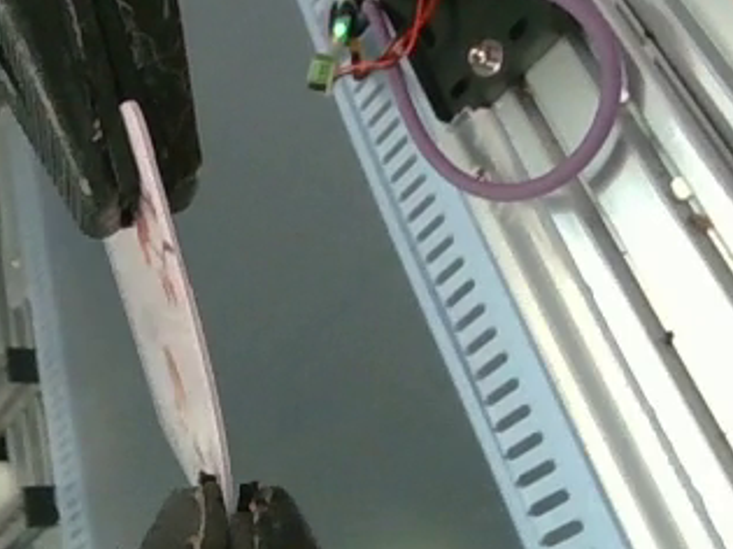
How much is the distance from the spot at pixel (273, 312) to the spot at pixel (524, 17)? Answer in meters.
0.203
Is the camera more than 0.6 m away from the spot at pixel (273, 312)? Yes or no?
No
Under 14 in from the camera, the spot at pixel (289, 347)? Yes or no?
No
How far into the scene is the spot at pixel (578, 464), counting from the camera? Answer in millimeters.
341
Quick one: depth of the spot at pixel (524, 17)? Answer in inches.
14.3
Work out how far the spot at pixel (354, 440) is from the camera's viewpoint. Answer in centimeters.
42.8
